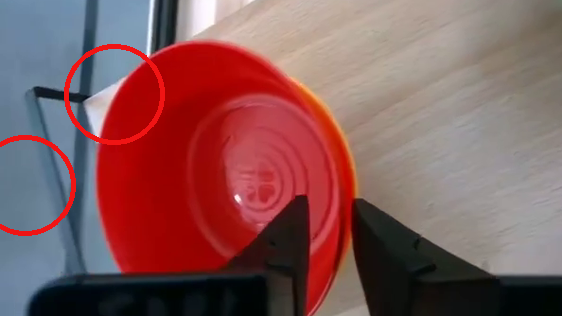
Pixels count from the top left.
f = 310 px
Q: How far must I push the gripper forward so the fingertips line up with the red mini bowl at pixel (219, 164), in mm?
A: 67 mm
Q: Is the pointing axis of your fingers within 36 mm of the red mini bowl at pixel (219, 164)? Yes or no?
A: no
